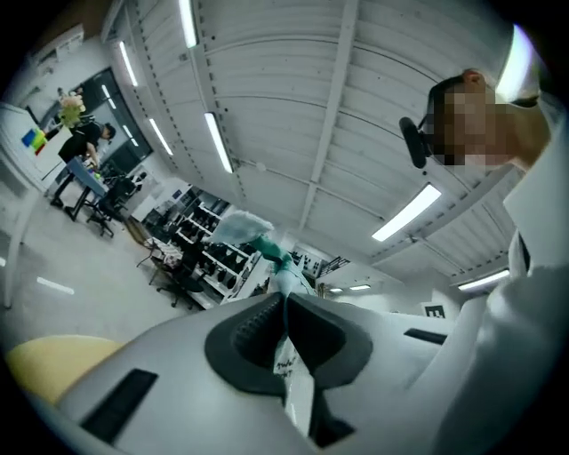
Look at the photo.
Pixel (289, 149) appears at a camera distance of 1.96 meters.
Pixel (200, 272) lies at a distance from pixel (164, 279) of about 0.82 meters.
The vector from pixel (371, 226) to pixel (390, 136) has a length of 1.69 meters.
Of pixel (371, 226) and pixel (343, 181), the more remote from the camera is pixel (371, 226).
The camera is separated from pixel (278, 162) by 2.27 meters.
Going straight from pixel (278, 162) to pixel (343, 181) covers 1.17 meters.
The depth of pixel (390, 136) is 1.09 meters.
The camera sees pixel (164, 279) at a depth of 2.11 meters.
